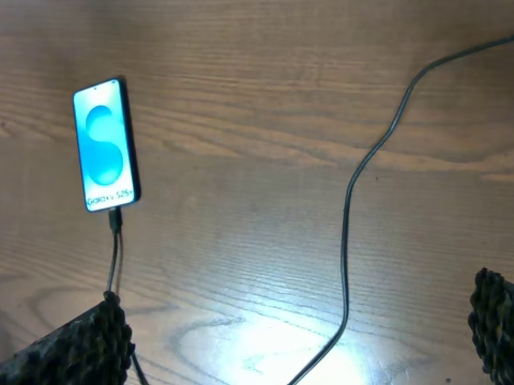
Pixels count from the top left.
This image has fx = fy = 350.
The axial distance from the jaws to the phone is 33 centimetres.
I need to move sideways to line up with the phone, and the move is 22 centimetres to the left.
